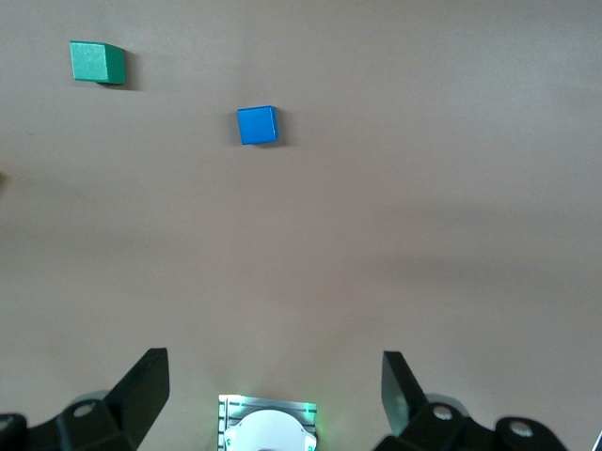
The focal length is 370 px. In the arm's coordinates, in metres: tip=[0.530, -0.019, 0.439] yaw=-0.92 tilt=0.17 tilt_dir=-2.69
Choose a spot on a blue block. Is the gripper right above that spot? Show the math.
Blue block: pixel (258, 126)
Going straight down, the gripper lands at: (303, 186)
Error right in the picture: about -0.062 m
Error up in the picture: about 0.096 m
Picture right, in the arm's axes = (cos(yaw), sin(yaw)) = (cos(-0.92), sin(-0.92)) = (0.606, -0.796)
Picture up, in the arm's axes = (-sin(yaw), cos(yaw)) = (0.796, 0.606)
Move = error right * picture right + error up * picture up = -0.062 * (0.606, -0.796) + 0.096 * (0.796, 0.606) = (0.039, 0.108) m
Goal = tip + move = (0.530, -0.019) + (0.039, 0.108) = (0.569, 0.089) m
Length of the move = sqrt(0.039^2 + 0.108^2) = 0.115 m
Lined up (within 0.02 m)? 0.115 >= 0.02, so no
